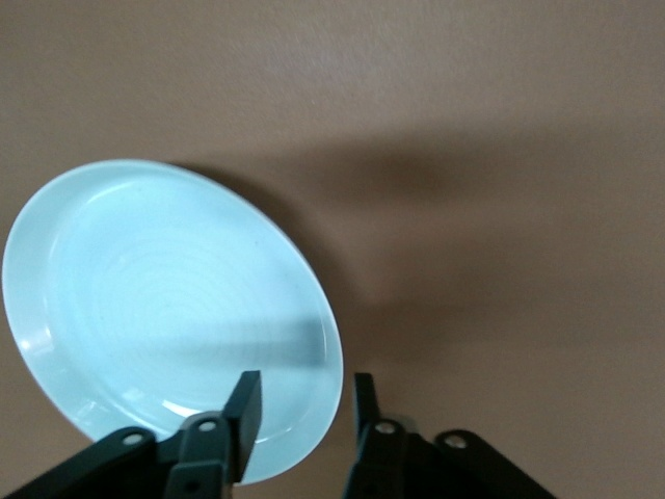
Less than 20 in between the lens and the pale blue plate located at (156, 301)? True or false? True
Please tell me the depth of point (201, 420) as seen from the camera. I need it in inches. ~4.7 in
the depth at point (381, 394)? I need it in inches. ~8.8 in
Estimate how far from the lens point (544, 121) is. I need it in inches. ~6.6 in
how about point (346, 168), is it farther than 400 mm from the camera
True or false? False
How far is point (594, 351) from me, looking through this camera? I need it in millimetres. ~200 mm
